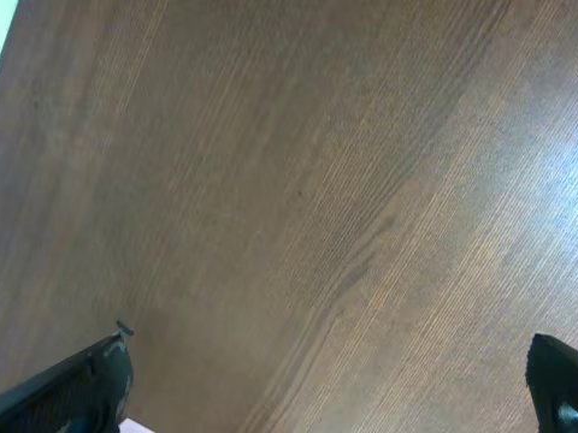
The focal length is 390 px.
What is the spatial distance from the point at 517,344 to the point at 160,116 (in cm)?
38.4

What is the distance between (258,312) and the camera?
1.232 ft

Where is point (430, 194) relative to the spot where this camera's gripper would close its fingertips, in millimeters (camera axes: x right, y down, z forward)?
(115, -54, 234)

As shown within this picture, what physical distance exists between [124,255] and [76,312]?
8.5cm

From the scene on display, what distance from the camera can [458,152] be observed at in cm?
32.0

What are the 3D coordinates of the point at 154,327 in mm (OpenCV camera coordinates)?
(-134, 112, 403)

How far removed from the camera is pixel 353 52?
332mm

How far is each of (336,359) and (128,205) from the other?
0.25 m

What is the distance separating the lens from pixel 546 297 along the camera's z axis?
1.033 feet

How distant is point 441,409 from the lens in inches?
13.56

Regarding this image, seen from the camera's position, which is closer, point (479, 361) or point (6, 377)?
point (479, 361)

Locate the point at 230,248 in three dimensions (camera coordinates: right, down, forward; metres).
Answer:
(-0.054, 0.030, 0.376)

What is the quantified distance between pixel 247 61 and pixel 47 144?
0.733 feet

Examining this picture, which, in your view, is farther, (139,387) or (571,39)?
(139,387)

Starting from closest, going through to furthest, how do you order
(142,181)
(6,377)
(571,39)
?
(571,39), (142,181), (6,377)

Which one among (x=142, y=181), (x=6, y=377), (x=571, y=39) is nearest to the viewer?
(x=571, y=39)

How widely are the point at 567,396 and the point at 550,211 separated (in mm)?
286

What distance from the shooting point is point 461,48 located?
312mm

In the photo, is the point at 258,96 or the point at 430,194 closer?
the point at 430,194

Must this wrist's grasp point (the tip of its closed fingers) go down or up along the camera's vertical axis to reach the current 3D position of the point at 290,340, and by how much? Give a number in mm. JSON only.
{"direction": "down", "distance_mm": 83}

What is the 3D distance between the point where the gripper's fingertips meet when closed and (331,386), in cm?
30.1

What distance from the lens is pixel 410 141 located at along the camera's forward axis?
32.9cm

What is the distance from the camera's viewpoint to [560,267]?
310 millimetres

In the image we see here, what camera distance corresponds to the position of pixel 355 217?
34.5 centimetres

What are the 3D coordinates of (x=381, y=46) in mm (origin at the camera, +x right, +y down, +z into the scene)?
(79, -145, 327)

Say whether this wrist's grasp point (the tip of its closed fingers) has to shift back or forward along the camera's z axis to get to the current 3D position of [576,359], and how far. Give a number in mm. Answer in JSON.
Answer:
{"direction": "back", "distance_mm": 21}

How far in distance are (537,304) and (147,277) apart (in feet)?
1.19
